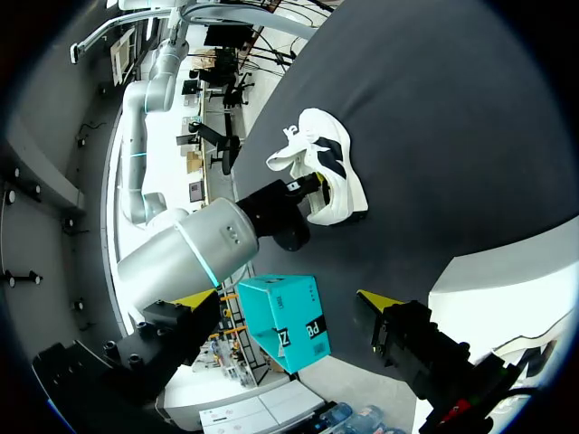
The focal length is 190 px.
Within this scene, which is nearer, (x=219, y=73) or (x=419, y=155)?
(x=419, y=155)

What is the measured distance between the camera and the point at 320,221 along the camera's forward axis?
1.151 feet

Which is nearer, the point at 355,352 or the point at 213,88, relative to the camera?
the point at 355,352

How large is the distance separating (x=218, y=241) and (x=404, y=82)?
0.400m

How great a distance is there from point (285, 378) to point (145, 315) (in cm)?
372.3

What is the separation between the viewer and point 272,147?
0.680 m

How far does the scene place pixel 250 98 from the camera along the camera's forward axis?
9.166ft

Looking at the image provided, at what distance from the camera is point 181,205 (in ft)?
9.826

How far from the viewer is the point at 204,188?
9.816ft

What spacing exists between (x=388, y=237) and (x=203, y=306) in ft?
1.126

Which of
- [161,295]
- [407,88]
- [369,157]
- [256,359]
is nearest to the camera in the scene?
[161,295]

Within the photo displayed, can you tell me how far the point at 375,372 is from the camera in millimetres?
350

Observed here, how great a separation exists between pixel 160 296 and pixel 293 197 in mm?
224

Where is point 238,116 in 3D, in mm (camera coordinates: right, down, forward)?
(-1016, -2179, 3430)

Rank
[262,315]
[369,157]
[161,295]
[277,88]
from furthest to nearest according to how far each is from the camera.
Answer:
[262,315], [277,88], [369,157], [161,295]

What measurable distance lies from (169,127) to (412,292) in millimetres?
4477

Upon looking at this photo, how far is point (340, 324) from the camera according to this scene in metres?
0.470

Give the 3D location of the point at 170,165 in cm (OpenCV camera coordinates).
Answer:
(-222.1, -107.5, 302.6)

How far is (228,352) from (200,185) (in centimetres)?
298.0

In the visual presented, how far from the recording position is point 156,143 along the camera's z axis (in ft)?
9.662

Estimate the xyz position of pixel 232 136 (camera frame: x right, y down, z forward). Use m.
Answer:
(-0.772, -1.197, 2.441)

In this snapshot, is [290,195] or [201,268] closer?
[201,268]

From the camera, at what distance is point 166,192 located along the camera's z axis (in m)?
2.902
